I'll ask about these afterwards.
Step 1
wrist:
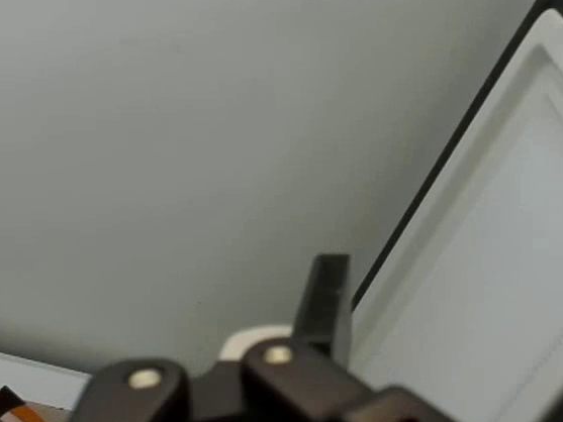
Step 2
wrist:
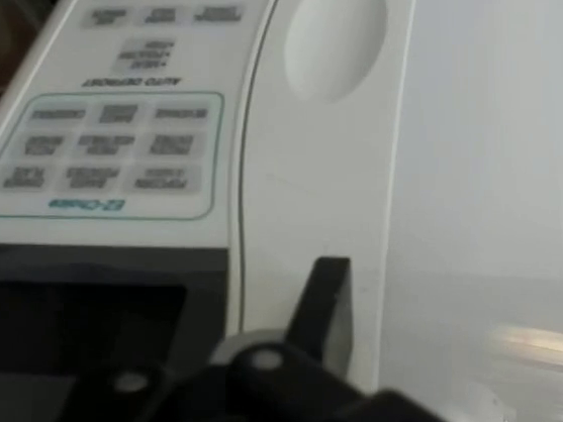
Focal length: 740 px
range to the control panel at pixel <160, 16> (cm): 24.8
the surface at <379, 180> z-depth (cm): 18.8
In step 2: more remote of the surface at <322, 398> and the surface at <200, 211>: surface at <200, 211>
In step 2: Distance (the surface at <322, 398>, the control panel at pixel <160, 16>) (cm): 17.6
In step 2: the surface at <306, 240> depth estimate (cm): 18.3
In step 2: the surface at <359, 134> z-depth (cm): 19.9
